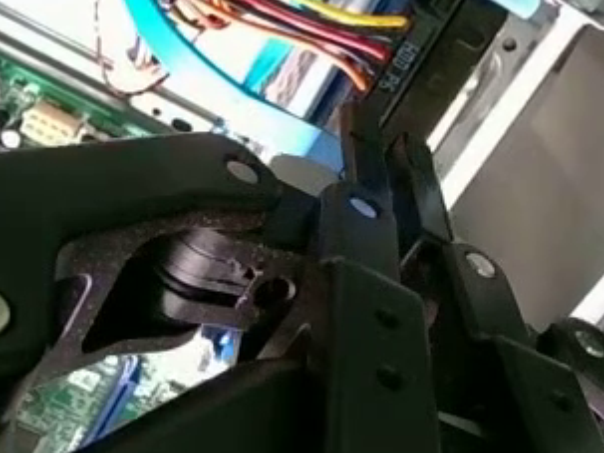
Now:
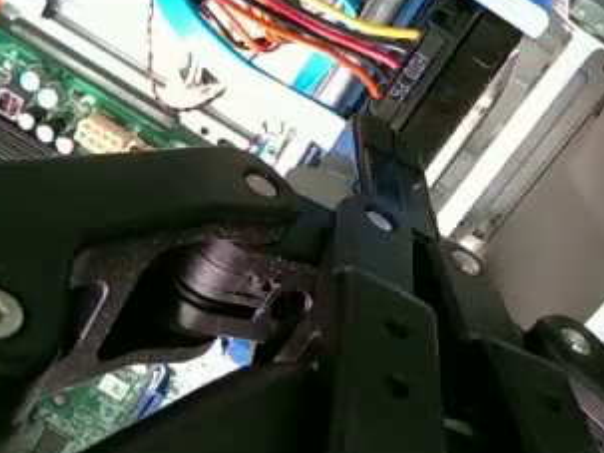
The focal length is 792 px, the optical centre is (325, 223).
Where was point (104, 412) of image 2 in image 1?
[76, 404]
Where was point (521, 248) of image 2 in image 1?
[490, 210]
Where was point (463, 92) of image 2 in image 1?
[450, 77]
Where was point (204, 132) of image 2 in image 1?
[156, 113]
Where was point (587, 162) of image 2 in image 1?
[552, 120]
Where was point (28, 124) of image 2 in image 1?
out of view
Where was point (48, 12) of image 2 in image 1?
out of view
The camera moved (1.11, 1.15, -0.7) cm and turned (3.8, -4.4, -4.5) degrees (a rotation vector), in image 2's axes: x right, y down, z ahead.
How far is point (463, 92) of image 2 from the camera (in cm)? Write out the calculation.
In image 1: (450, 77)
Lens distortion: small
Without the rotation = (450, 77) rotated by (-3.8, 4.4, 4.5) degrees = (521, 142)
Shift in x = 521 - 463 = 58 px
Pixels from centre = 521 - 325 = 196 px
Depth = (focal length · move right - pixels from centre · move ahead) / shift = (792 · 1.11 - 196 · (-0.7)) / 58 = (879.12 - (-137.2)) / 58 = 1016.32 / 58 = 17.5 cm
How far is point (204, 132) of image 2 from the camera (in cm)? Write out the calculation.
In image 1: (156, 113)
Lens distortion: small
Without the rotation = (156, 113) rotated by (-3.8, 4.4, 4.5) degrees = (227, 157)
Shift in y = 157 - 132 = 25 px
Pixels from centre = 157 - 223 = -66 px
Depth = (focal length · move down - pixels from centre · move ahead) / shift = (792 · 1.15 - (-66) · (-0.7)) / 25 = (910.8 - 46.2) / 25 = 864.6 / 25 = 34.6 cm
